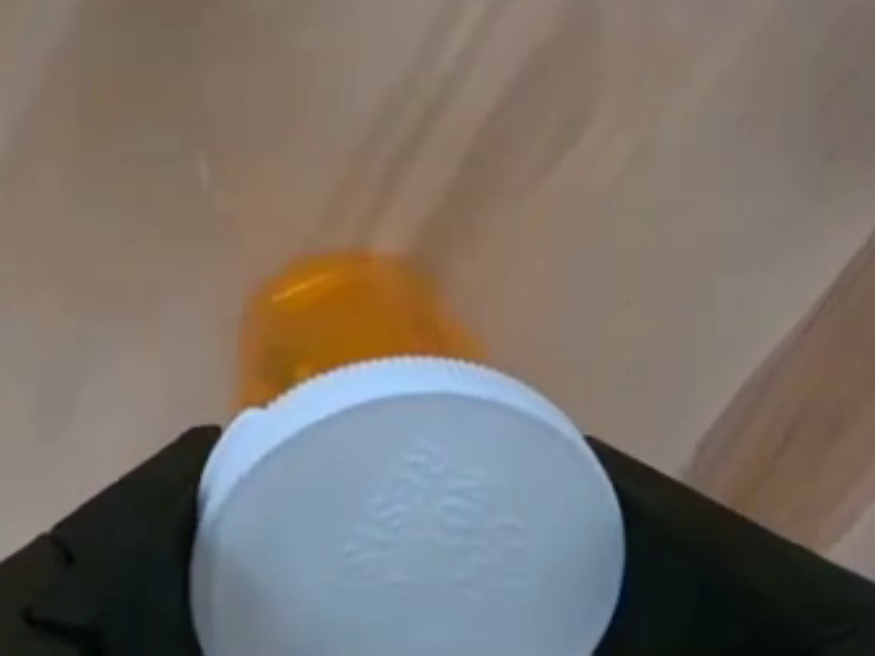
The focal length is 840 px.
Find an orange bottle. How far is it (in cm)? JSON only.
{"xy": [351, 309], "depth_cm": 13.8}
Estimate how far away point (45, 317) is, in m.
0.138
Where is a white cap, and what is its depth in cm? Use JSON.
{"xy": [407, 549], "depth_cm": 8.1}
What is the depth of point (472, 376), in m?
0.079
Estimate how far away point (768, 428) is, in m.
0.161
